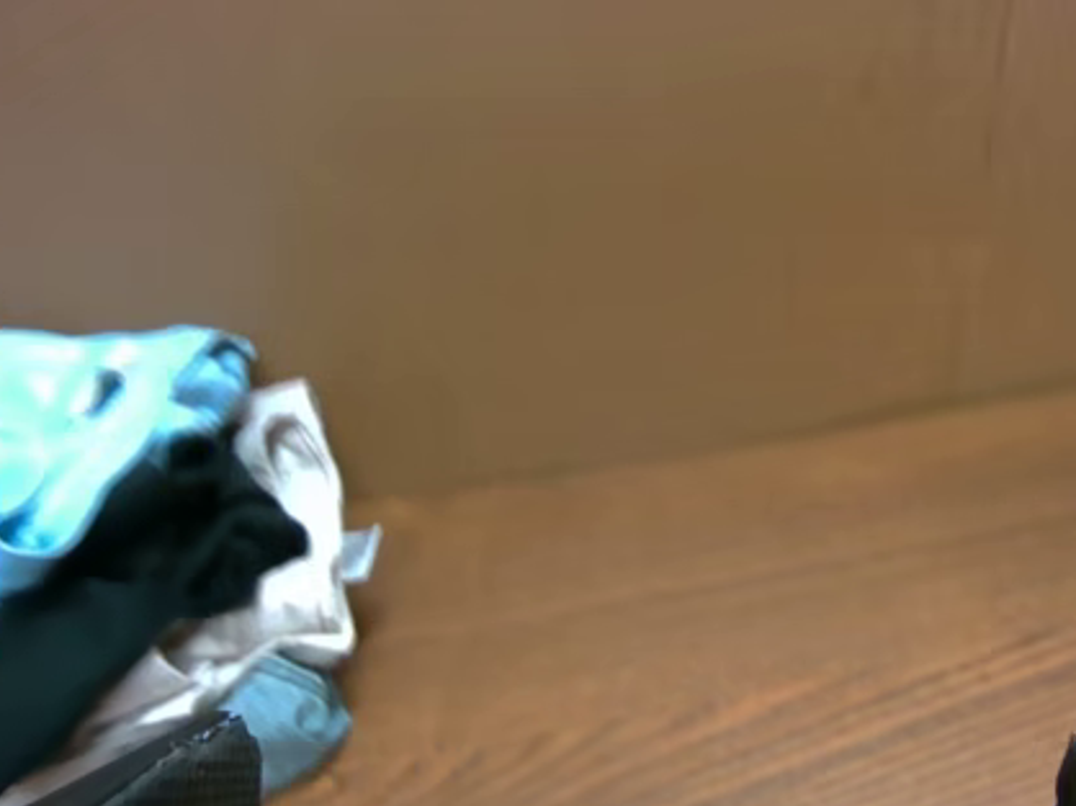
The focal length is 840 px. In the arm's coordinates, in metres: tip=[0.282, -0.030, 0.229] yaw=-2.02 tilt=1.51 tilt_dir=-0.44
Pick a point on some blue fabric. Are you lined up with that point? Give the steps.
Blue fabric: at (287, 699)
Where the gripper would land if lowered straight down: below the picture
Offset right in the picture ≈ -0.178 m
Offset up in the picture ≈ 0.204 m
Picture right, in the arm's axes = (cos(yaw), sin(yaw)) = (cos(-2.02), sin(-2.02)) = (-0.434, -0.901)
Picture up, in the arm's axes = (-sin(yaw), cos(yaw)) = (0.901, -0.434)
Move = offset right · picture right + offset up · picture up = -0.178 · (-0.434, -0.901) + 0.204 · (0.901, -0.434) = (0.261, 0.072) m
New position = tip + move = (0.282, -0.030) + (0.261, 0.072) = (0.543, 0.042) m
Distance to move = √(0.261² + 0.072²) = 0.271 m
Lined up (within 0.02 m)? 0.271 ≥ 0.02, so no
